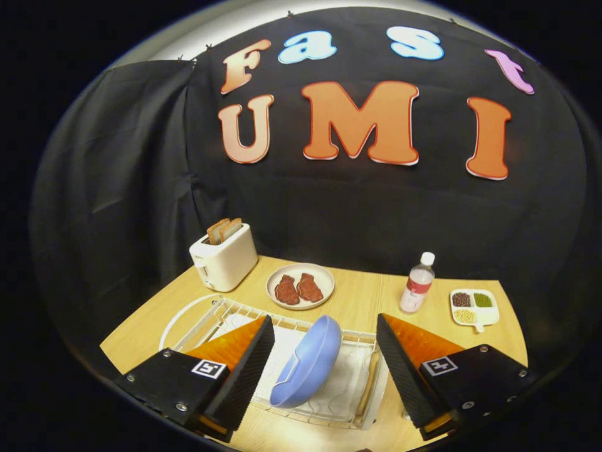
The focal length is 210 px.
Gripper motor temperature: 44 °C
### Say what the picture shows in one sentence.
A wide-angle view shows a two-fingered gripper around a blue dish over a wire rack, on a table with a toaster, food and a bottle.

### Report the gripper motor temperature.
The gripper motor temperature is 44 °C.

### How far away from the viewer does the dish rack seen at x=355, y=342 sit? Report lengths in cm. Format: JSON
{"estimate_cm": 34.1}

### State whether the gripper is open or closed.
It is open.

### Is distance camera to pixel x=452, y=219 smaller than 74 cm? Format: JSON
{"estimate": true}

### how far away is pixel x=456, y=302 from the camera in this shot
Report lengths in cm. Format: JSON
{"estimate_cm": 38.2}

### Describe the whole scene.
A light wooden table stands in front of a black curtain decorated with colourful letters spelling "Fast UMI". On the table are a white toaster holding bread, a plate with two brown pieces of food, a bottle with a red label and a small divided dish. In the foreground, two gripper fingers are on either side of a blue dish at a wire rack.

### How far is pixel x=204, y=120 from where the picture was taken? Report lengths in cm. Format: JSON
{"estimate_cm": 72.8}

